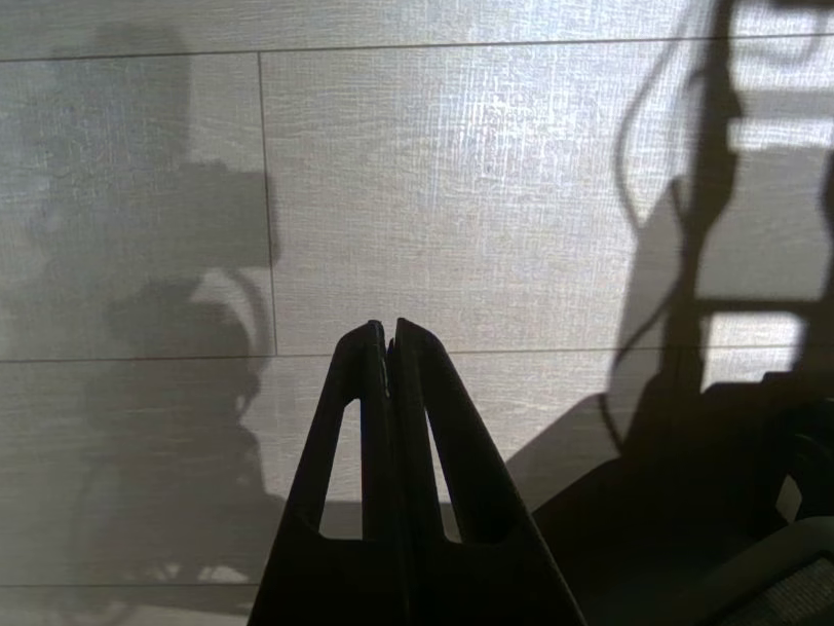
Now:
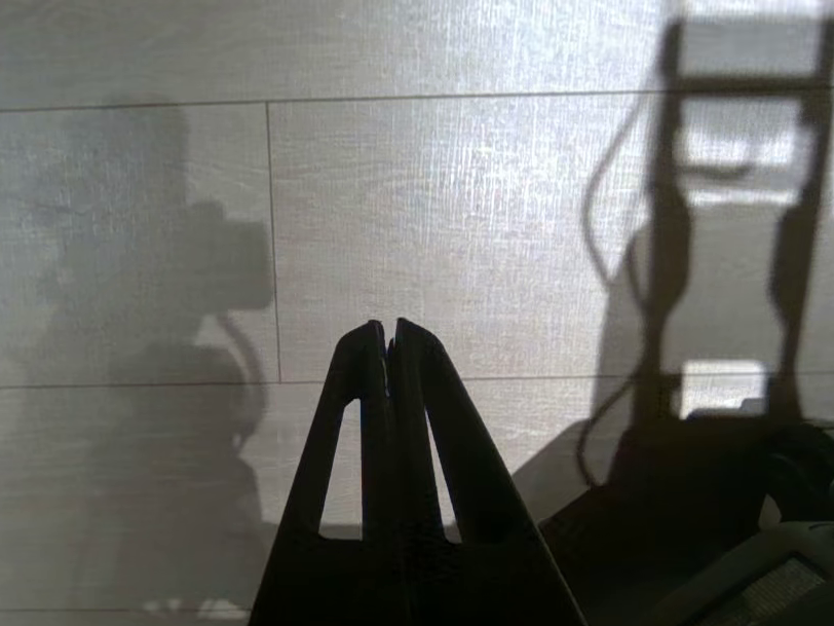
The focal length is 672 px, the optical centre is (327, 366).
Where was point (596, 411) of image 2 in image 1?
[610, 385]
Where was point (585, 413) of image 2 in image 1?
[598, 387]
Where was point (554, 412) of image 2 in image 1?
[565, 386]
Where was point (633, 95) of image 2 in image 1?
[662, 42]
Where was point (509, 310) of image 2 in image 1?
[521, 280]
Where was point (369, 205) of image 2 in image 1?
[371, 165]
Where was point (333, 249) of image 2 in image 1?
[332, 214]
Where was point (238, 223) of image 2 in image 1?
[230, 186]
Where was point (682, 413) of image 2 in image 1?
[700, 388]
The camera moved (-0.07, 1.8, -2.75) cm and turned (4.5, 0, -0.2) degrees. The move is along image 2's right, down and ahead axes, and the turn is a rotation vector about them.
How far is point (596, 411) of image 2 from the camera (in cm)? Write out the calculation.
Match in image 1: (610, 385)
Lens distortion: small
Corrected for the turn = (610, 385) rotated by (-4.5, 0, 0.2) degrees = (611, 439)
Shift in y = 439 - 411 = 28 px
Pixels from centre = 439 - 366 = 73 px
Depth = (focal length · move down - pixels from centre · move ahead) / shift = (672 · 1.8 - 73 · (-2.75)) / 28 = (1209.6 - (-200.75)) / 28 = 1410.35 / 28 = 50.4 cm
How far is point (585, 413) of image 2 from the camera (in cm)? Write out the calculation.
Match in image 1: (598, 387)
Lens distortion: small
Corrected for the turn = (598, 387) rotated by (-4.5, 0, 0.2) degrees = (599, 441)
Shift in y = 441 - 413 = 28 px
Pixels from centre = 441 - 366 = 75 px
Depth = (focal length · move down - pixels from centre · move ahead) / shift = (672 · 1.8 - 75 · (-2.75)) / 28 = (1209.6 - (-206.25)) / 28 = 1415.85 / 28 = 50.6 cm
